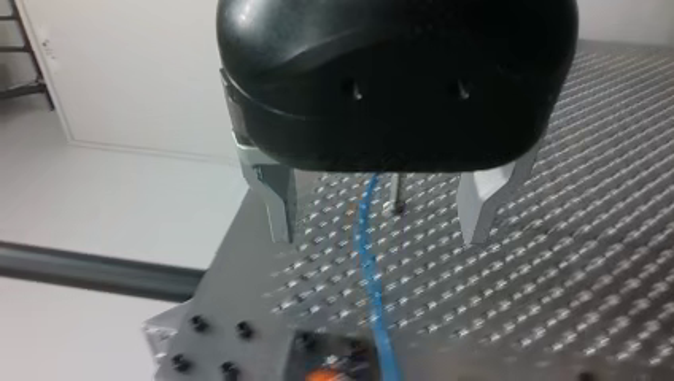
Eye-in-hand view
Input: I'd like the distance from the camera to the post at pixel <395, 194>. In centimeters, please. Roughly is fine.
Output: 42
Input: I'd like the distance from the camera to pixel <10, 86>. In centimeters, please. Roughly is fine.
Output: 187
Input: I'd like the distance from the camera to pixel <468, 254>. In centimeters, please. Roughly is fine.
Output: 38
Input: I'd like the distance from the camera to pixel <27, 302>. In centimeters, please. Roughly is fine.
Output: 122
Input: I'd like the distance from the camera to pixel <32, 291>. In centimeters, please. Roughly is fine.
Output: 124
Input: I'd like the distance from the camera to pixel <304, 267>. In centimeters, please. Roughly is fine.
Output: 36
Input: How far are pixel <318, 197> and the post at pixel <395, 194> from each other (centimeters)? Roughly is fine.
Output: 7
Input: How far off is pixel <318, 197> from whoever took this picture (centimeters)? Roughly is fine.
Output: 43
